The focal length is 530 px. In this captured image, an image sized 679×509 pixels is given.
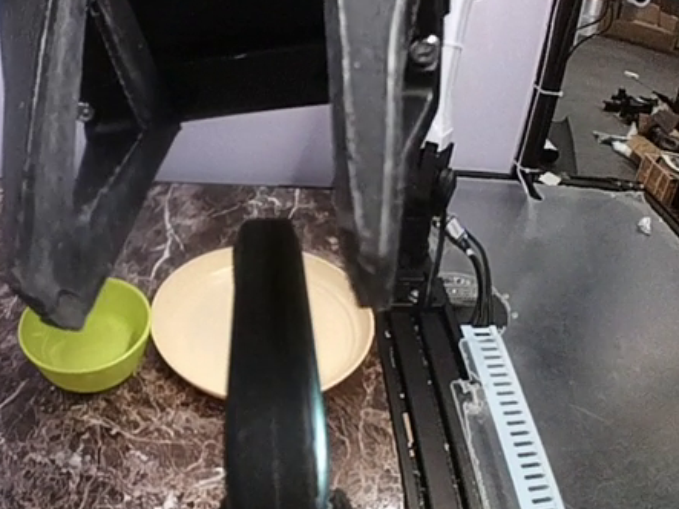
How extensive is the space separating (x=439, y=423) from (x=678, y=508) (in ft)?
0.767

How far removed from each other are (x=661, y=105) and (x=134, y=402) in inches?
168.80

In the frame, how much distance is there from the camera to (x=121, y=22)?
0.324ft

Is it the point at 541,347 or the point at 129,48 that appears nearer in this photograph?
the point at 129,48

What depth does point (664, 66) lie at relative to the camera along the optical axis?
4822 millimetres

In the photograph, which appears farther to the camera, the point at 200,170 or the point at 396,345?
the point at 200,170

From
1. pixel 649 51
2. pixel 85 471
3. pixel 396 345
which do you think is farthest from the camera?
pixel 649 51

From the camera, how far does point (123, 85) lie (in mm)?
104

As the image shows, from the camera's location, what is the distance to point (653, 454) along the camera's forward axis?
1.316ft

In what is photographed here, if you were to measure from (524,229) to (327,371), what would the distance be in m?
0.383

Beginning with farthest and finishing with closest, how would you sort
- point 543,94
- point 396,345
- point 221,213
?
1. point 543,94
2. point 221,213
3. point 396,345

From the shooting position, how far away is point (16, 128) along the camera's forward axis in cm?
6.7

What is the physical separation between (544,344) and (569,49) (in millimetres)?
428

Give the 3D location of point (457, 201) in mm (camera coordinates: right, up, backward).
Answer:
(165, 72, -721)

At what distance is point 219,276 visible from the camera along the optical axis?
508mm

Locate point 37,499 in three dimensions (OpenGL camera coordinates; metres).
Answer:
(-0.209, -0.178, -0.303)

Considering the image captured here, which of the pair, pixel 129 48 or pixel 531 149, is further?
pixel 531 149

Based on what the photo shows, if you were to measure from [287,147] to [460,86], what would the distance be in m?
0.267

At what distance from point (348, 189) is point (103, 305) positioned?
1.404 feet

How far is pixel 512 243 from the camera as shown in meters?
0.651

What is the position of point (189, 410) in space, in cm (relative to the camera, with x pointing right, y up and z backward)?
(-11.7, -12.5, -39.5)

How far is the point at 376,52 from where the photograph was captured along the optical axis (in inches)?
2.64

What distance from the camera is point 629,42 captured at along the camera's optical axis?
5.383 meters
